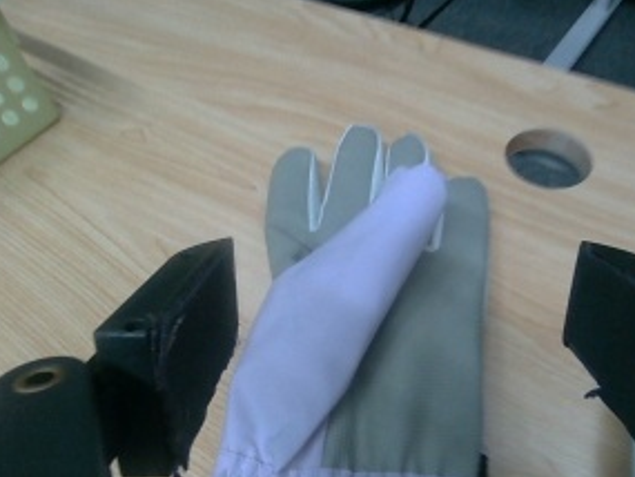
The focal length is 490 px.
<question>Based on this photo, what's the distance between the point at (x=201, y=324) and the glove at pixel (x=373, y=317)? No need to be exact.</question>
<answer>Roughly 11 centimetres</answer>
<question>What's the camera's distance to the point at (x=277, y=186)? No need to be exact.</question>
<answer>Roughly 26 centimetres</answer>
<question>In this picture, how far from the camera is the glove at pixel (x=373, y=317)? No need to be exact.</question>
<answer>Roughly 19 centimetres</answer>
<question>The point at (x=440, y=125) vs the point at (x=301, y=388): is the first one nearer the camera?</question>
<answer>No</answer>
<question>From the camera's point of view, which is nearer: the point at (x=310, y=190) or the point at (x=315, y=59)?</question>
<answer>The point at (x=310, y=190)</answer>
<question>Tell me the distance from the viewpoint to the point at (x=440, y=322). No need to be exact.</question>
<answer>Roughly 20 centimetres</answer>
